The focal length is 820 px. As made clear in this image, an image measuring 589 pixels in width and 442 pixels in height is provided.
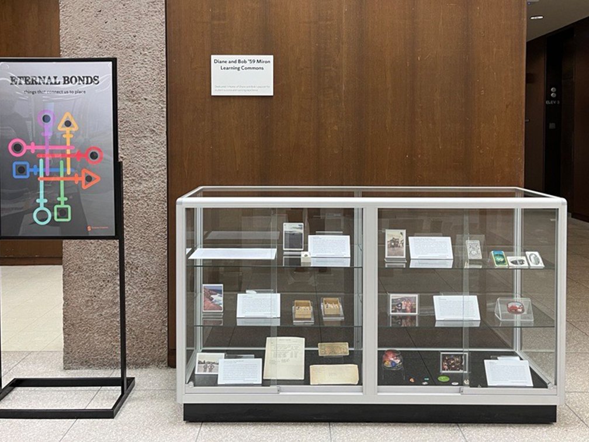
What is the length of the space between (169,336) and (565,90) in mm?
11569

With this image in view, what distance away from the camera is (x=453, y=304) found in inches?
151

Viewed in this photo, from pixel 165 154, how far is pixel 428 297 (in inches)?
64.2

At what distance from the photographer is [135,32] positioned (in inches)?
174

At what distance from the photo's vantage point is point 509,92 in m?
4.46

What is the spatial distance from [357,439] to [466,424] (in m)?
0.54

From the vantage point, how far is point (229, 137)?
451cm

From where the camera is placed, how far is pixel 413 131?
4.51 m

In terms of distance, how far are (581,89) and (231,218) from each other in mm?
10783

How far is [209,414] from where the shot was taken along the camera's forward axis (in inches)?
147

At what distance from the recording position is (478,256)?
3828 millimetres

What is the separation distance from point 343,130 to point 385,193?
1.60 feet

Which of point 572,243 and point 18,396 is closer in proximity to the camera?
point 18,396

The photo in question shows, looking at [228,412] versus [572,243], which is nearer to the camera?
[228,412]

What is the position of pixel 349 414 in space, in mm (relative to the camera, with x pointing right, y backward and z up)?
(247, -3728, -876)

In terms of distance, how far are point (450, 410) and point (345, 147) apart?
1.55 metres

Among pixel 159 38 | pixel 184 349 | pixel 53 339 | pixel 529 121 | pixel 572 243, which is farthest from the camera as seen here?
pixel 529 121

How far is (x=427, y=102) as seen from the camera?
449 cm

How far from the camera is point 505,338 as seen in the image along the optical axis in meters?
3.95

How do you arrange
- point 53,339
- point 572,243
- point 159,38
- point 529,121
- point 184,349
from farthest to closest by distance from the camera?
1. point 529,121
2. point 572,243
3. point 53,339
4. point 159,38
5. point 184,349

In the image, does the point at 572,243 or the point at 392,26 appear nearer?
the point at 392,26

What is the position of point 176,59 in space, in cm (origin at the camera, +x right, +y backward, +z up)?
(-64, -446, 87)

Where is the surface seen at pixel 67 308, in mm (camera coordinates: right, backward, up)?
(-1259, -4556, -485)
